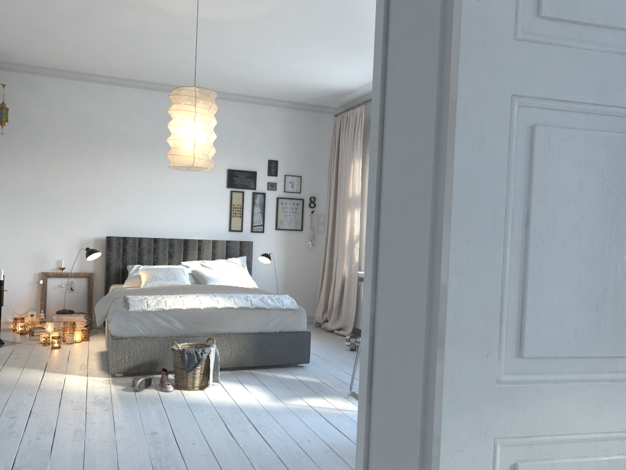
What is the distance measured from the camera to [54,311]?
5.98 metres

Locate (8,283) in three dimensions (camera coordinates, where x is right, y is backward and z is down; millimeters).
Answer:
(-3262, -5802, 407)

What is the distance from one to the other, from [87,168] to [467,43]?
5.72 metres

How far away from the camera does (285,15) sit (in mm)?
4112

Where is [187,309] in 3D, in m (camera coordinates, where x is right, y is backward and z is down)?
(-1.02, -4.38, 0.52)

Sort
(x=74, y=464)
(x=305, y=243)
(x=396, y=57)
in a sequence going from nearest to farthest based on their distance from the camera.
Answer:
(x=396, y=57), (x=74, y=464), (x=305, y=243)

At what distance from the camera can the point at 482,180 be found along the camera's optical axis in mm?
1114

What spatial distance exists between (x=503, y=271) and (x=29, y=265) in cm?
587

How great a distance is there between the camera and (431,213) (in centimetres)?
118

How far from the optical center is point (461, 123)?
110 centimetres

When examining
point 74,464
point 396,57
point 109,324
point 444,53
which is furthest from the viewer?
point 109,324

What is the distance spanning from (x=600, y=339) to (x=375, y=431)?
567 millimetres

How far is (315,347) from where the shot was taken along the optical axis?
18.4 feet

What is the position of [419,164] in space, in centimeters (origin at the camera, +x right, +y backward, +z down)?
(24, -122, -18)

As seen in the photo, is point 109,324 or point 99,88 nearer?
point 109,324

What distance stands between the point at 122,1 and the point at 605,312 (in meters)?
3.96

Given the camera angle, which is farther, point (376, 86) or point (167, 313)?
point (167, 313)

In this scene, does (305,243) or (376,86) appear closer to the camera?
(376,86)

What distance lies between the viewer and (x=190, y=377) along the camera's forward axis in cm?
393

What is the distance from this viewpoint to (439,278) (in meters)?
1.16

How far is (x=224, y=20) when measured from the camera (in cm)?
426

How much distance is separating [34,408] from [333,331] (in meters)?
3.71

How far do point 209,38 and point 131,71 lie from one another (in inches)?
59.6
